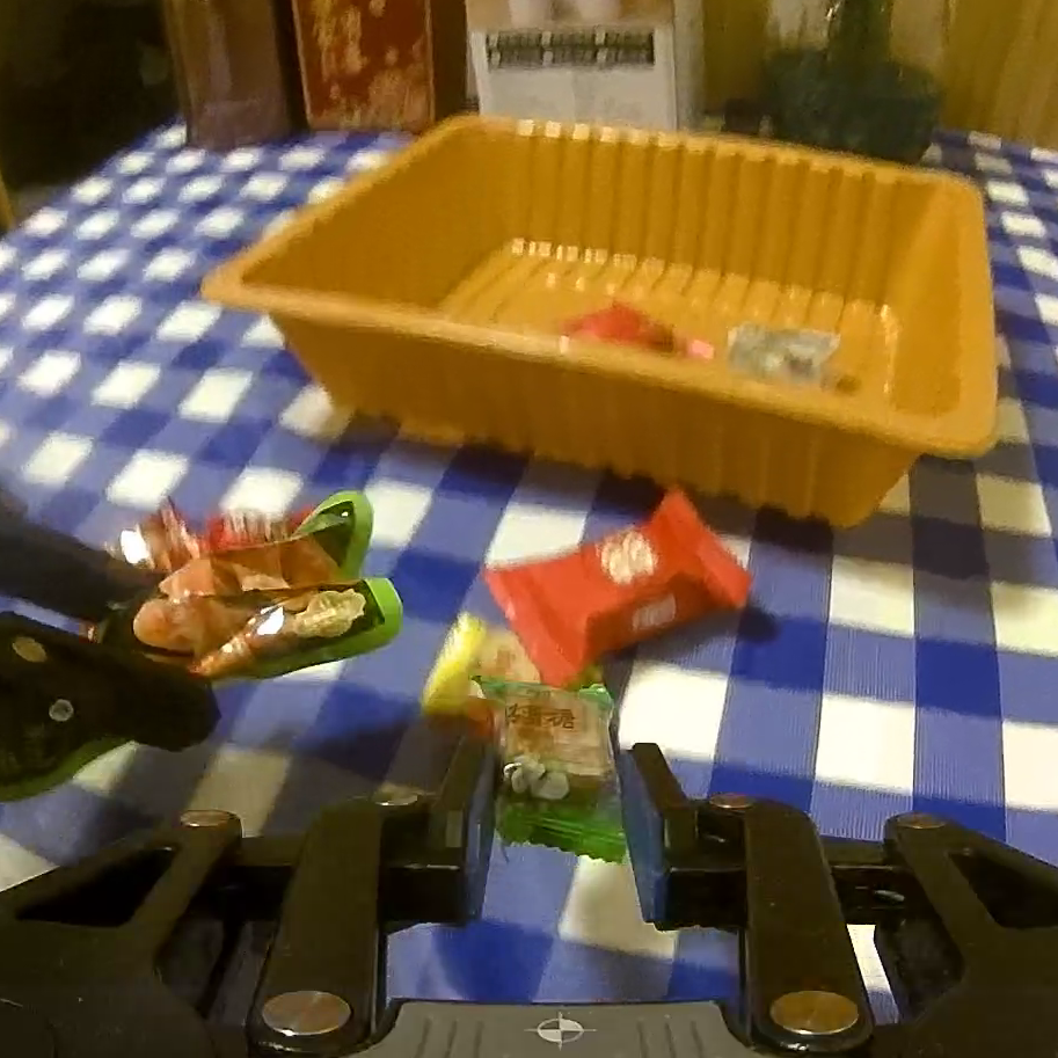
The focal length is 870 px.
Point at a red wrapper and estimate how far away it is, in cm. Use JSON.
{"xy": [628, 586], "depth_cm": 23.6}
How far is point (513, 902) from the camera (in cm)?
19.9
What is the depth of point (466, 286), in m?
0.414
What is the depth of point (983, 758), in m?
0.219
